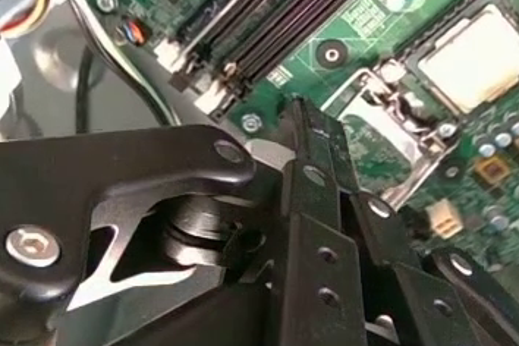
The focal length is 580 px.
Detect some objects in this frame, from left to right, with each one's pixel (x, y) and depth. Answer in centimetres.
1. white plastic connector: [169, 54], 20.0 cm
2. white plastic connector: [211, 98], 21.3 cm
3. white plastic connector: [446, 220], 24.8 cm

